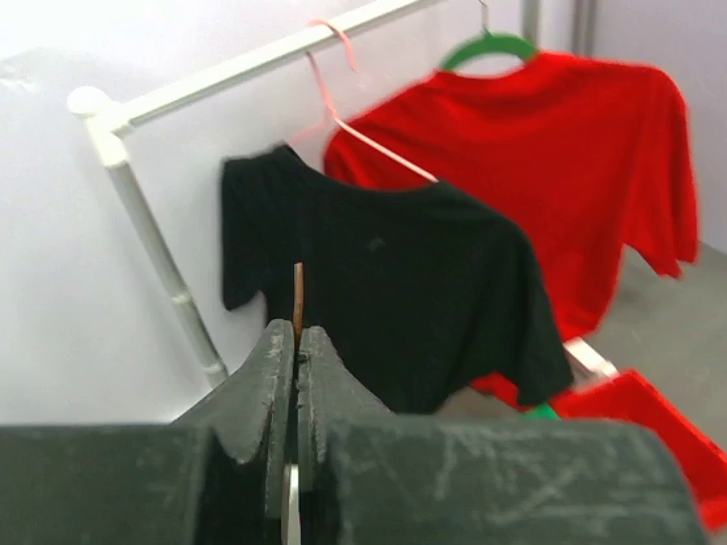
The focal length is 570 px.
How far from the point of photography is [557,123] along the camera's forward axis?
706 mm

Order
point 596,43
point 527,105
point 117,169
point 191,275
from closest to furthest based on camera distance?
point 117,169 < point 527,105 < point 191,275 < point 596,43

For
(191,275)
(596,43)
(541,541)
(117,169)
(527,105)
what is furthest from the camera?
(596,43)

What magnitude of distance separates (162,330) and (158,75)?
0.362 meters

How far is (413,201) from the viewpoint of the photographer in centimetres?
57.7

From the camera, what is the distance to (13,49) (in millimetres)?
547

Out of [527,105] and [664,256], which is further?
[664,256]

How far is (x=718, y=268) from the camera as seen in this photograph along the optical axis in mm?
949

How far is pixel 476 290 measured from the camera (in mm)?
596

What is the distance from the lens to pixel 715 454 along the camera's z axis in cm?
66.0

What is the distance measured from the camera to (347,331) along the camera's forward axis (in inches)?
29.83

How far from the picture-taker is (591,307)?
0.849m

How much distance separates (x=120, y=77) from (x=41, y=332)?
1.138 feet

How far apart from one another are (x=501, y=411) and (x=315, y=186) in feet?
1.393

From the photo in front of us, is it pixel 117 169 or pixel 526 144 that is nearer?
pixel 117 169

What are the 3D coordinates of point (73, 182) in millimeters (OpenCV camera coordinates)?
(-348, -108, 641)

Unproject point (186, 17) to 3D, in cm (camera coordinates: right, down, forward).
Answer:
(-20.7, -29.8, 63.4)

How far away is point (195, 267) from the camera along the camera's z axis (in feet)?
2.584

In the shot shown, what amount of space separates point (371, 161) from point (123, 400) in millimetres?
511

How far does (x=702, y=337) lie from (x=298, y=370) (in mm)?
902

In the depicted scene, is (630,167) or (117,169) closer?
(117,169)

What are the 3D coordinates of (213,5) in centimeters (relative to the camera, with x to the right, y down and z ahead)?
(-17.7, -31.6, 64.5)

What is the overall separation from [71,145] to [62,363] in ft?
1.009
